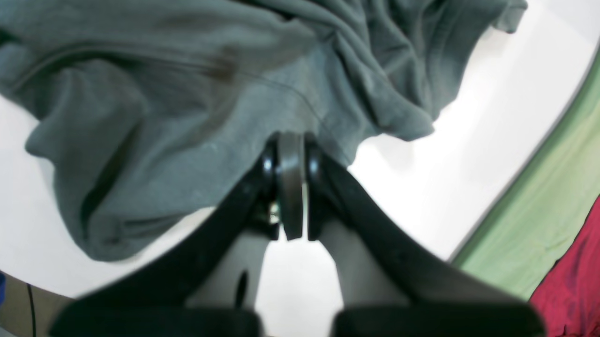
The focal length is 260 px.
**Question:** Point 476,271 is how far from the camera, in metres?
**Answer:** 0.285 m.

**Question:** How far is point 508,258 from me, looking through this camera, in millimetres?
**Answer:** 300 mm.

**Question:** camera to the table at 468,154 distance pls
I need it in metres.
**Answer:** 0.231 m.

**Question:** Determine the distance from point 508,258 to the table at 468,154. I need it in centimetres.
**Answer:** 16.6 cm.

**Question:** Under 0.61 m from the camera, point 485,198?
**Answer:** Yes.

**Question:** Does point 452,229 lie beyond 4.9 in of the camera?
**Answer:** Yes.

